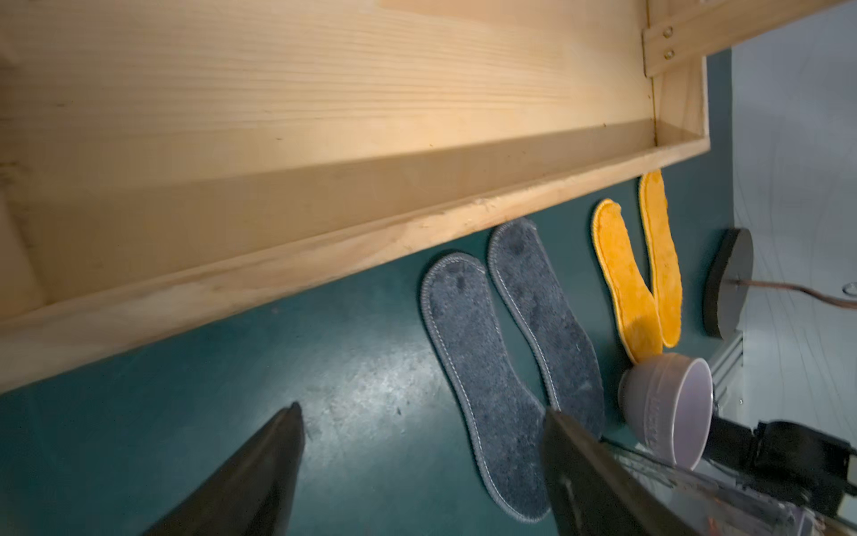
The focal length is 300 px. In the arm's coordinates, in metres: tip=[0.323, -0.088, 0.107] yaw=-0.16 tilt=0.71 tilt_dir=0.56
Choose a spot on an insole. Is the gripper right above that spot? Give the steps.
Insole: at (519, 263)
Spot straight below the gripper: (334, 347)
Gap right in the picture ≈ 0.151 m
Gap up in the picture ≈ 0.043 m
Picture right, in the arm's axes = (cos(yaw), sin(yaw)) = (cos(-0.16), sin(-0.16)) = (0.987, -0.159)
Picture up, in the arm's axes = (-sin(yaw), cos(yaw)) = (0.159, 0.987)
Move = gap right * picture right + gap up * picture up = 0.151 * (0.987, -0.159) + 0.043 * (0.159, 0.987) = (0.156, 0.018) m
Target = tip + move = (0.323, -0.088) + (0.156, 0.018) = (0.479, -0.070) m
Length of the move = sqrt(0.156^2 + 0.018^2) = 0.157 m
Lined up (within 0.02 m)? 0.157 >= 0.02, so no
